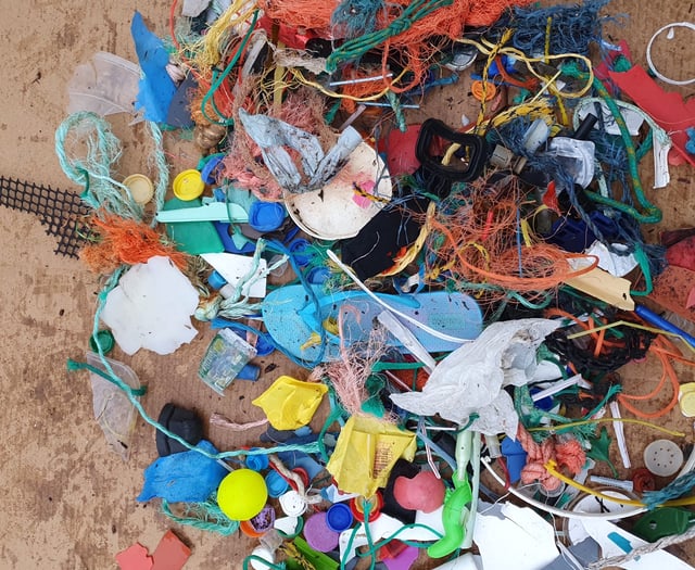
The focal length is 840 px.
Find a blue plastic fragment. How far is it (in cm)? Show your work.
Pixel: (152, 73)
Edge pixels: (139, 12), (161, 122)
Size in the image = sqrt((161 - 139)^2 + (122 - 12)^2) = 112 px
Physical size ≈ 13.2 cm
Distance from the camera = focal length * physical size / size in the image = 840 * 13.2 / 112 = 99.0 cm
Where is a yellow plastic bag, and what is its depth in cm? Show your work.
Pixel: (368, 454)
Edge pixels: (336, 480), (401, 429)
Size in the image = sqrt((401 - 336)^2 + (480 - 429)^2) = 83 px
Physical size ≈ 9.5 cm
Distance from the camera = focal length * physical size / size in the image = 840 * 9.5 / 83 = 96.1 cm
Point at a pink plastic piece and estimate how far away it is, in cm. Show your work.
Pixel: (419, 492)
Edge pixels: (393, 491), (443, 493)
Size in the image = sqrt((443 - 393)^2 + (493 - 491)^2) = 50 px
Physical size ≈ 5.7 cm
Distance from the camera = focal length * physical size / size in the image = 840 * 5.7 / 50 = 95.8 cm
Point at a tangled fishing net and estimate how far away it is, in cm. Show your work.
Pixel: (493, 244)
Edge pixels: (430, 218), (584, 273)
Size in the image = sqrt((584 - 430)^2 + (273 - 218)^2) = 164 px
Physical size ≈ 18.1 cm
Distance from the camera = focal length * physical size / size in the image = 840 * 18.1 / 164 = 92.7 cm
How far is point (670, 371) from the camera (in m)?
0.960
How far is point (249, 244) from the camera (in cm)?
98.6
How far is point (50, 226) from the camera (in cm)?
102.9
